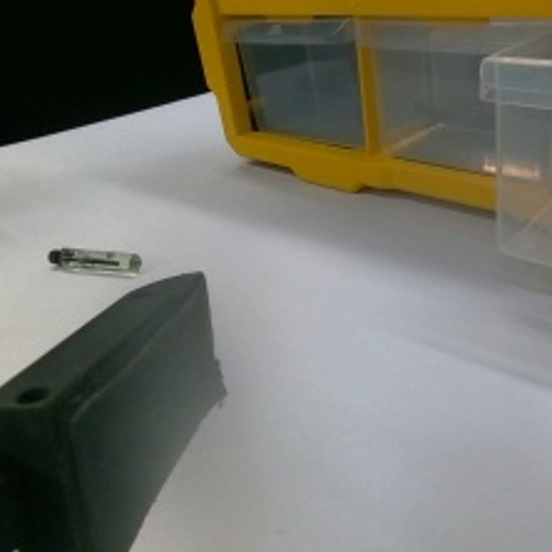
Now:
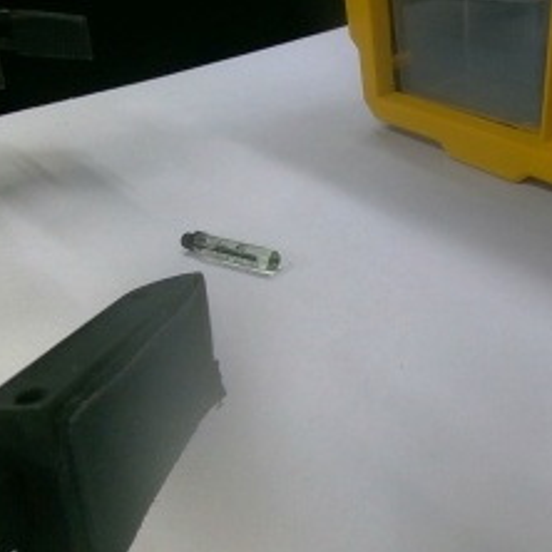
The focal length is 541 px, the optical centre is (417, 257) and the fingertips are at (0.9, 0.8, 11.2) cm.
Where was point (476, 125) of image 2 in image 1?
[318, 149]
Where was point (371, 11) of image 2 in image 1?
[223, 62]
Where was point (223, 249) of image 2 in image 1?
[91, 259]
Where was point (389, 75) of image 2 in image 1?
[245, 118]
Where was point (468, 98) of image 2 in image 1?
[311, 129]
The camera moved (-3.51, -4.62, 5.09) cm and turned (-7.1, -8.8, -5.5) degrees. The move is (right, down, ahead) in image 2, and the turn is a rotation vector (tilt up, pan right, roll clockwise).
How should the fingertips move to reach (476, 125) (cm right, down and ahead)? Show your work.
Same point in image 1: (318, 149)
Lens distortion: small
With the camera's turn undone = (318, 149) rotated by (7.1, 8.8, 5.5) degrees = (414, 74)
Parallax in x = 414 - 476 = -62 px
Pixels from centre = 414 - 417 = -3 px
Depth = (focal length × move right - pixels from centre × move ahead) / parallax = (541 × (-3.51) - (-3) × 5.09) / (-62) = (-1898.91 - (-15.27)) / (-62) = -1883.64 / (-62) = 30.4 cm
Right of the camera = (x - centre x) × depth / focal length = (476 - 417) × 30.4 / 541 = 3.3 cm
Down from the camera = (y - centre y) × depth / focal length = (125 - 257) × 30.4 / 541 = -7.4 cm
From the fingertips = (right, down, depth) - fingertips = (3.3, -7.4, 30.4) - (0.9, 0.8, 11.2) = (2.4, -8.2, 19.2) cm
Would the fingertips close on that exact spot? no
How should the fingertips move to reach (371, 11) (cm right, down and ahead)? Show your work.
Same point in image 1: (223, 62)
Lens distortion: small
With the camera's turn undone = (223, 62) rotated by (7.1, 8.8, 5.5) degrees = (327, -22)
Parallax in x = 327 - 371 = -44 px
Pixels from centre = 327 - 417 = -90 px
Depth = (focal length × move right - pixels from centre × move ahead) / parallax = (541 × (-3.51) - (-90) × 5.09) / (-44) = (-1898.91 - (-458.1)) / (-44) = -1440.81 / (-44) = 32.7 cm
Right of the camera = (x - centre x) × depth / focal length = (371 - 417) × 32.7 / 541 = -2.8 cm
Down from the camera = (y - centre y) × depth / focal length = (11 - 257) × 32.7 / 541 = -14.9 cm
From the fingertips = (right, down, depth) - fingertips = (-2.8, -14.9, 32.7) - (0.9, 0.8, 11.2) = (-3.7, -15.7, 21.5) cm
Would the fingertips close on that exact spot? no
